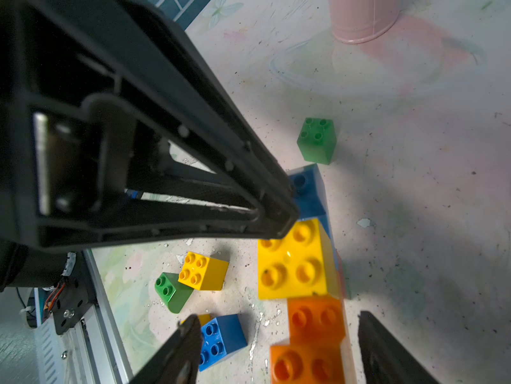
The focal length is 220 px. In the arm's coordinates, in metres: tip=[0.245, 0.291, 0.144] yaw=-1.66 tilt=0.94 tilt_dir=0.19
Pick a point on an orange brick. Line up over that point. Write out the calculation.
Orange brick: pixel (314, 314)
Where the gripper would land: (284, 320)
Error right in the picture ~ 0.015 m
Error up in the picture ~ 0.003 m
Picture right, in the arm's axes = (cos(yaw), sin(yaw)) = (cos(-1.66), sin(-1.66)) = (-0.089, -0.996)
Picture up, in the arm's axes = (-sin(yaw), cos(yaw)) = (0.996, -0.089)
Move = error right * picture right + error up * picture up = 0.015 * (-0.089, -0.996) + 0.003 * (0.996, -0.089) = (0.002, -0.015) m
New position = tip + move = (0.245, 0.291) + (0.002, -0.015) = (0.247, 0.276) m
Distance to move = sqrt(0.002**2 + (-0.015)**2) = 0.015 m
Already lined up (within 0.02 m)? 0.015 < 0.02, so yes
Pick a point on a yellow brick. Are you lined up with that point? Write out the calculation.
Yellow brick: pixel (203, 271)
Where the gripper would land: (284, 320)
Error right in the picture ~ -0.117 m
Error up in the picture ~ 0.036 m
Picture right, in the arm's axes = (cos(yaw), sin(yaw)) = (cos(-1.66), sin(-1.66)) = (-0.089, -0.996)
Picture up, in the arm's axes = (-sin(yaw), cos(yaw)) = (0.996, -0.089)
Move = error right * picture right + error up * picture up = -0.117 * (-0.089, -0.996) + 0.036 * (0.996, -0.089) = (0.046, 0.113) m
New position = tip + move = (0.245, 0.291) + (0.046, 0.113) = (0.291, 0.404) m
Distance to move = sqrt(0.046**2 + 0.113**2) = 0.122 m
Lined up (within 0.02 m)? 0.122 >= 0.02, so no
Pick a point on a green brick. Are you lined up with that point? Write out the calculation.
Green brick: pixel (173, 292)
Where the gripper would land: (284, 320)
Error right in the picture ~ -0.164 m
Error up in the picture ~ 0.017 m
Picture right, in the arm's axes = (cos(yaw), sin(yaw)) = (cos(-1.66), sin(-1.66)) = (-0.089, -0.996)
Picture up, in the arm's axes = (-sin(yaw), cos(yaw)) = (0.996, -0.089)
Move = error right * picture right + error up * picture up = -0.164 * (-0.089, -0.996) + 0.017 * (0.996, -0.089) = (0.032, 0.162) m
New position = tip + move = (0.245, 0.291) + (0.032, 0.162) = (0.277, 0.453) m
Distance to move = sqrt(0.032**2 + 0.162**2) = 0.165 m
Lined up (within 0.02 m)? 0.165 >= 0.02, so no
